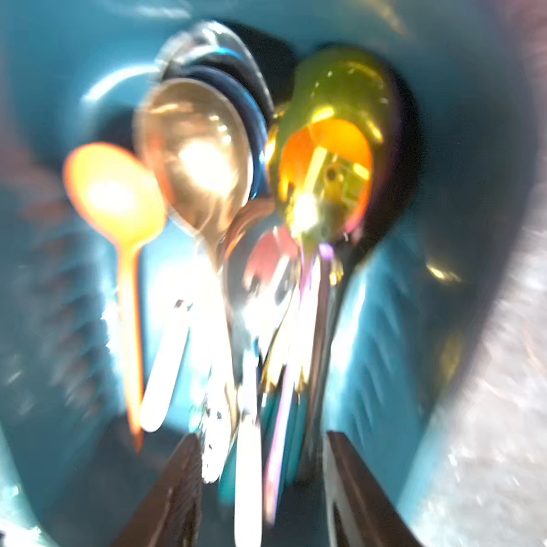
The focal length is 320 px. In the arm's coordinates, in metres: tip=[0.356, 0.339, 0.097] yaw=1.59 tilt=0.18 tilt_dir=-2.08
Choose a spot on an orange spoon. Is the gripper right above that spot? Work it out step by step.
Orange spoon: pixel (116, 199)
Going straight down, the gripper lands at: (281, 353)
Error right in the picture ≈ -0.071 m
Error up in the picture ≈ 0.061 m
Picture right, in the arm's axes = (cos(yaw), sin(yaw)) = (cos(1.59), sin(1.59)) = (-0.019, 1.000)
Picture up, in the arm's axes = (-sin(yaw), cos(yaw)) = (-1.000, -0.019)
Move = error right × picture right + error up × picture up = -0.071 × (-0.019, 1.000) + 0.061 × (-1.000, -0.019) = (-0.060, -0.072) m
Goal = tip + move = (0.356, 0.339) + (-0.060, -0.072) = (0.296, 0.267) m
Length of the move = √((-0.060)² + (-0.072)²) = 0.094 m
Lined up (within 0.02 m)? 0.094 ≥ 0.02, so no
